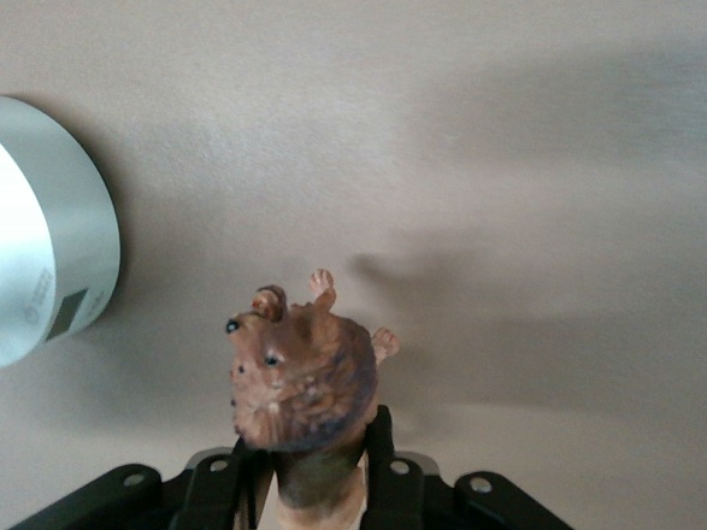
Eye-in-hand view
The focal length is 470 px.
Input: For the lion statue at pixel x=306, y=383 and the spot at pixel x=513, y=39, which is farther from the camera?
Output: spot at pixel x=513, y=39
Input: Please verify whether the lens is less than 30 cm from the spot at pixel x=567, y=505. Reply YES or NO.
Output: YES
Input: which one closer to camera, the spot at pixel x=640, y=17 or the spot at pixel x=229, y=149?
Output: spot at pixel x=640, y=17
Input: camera to the spot at pixel x=470, y=68 distance pls
Answer in cm. Round it.
Output: 16
Input: what is distance between the lion statue at pixel x=306, y=383 and the spot at pixel x=513, y=39
Answer in cm. Round it.
Output: 13
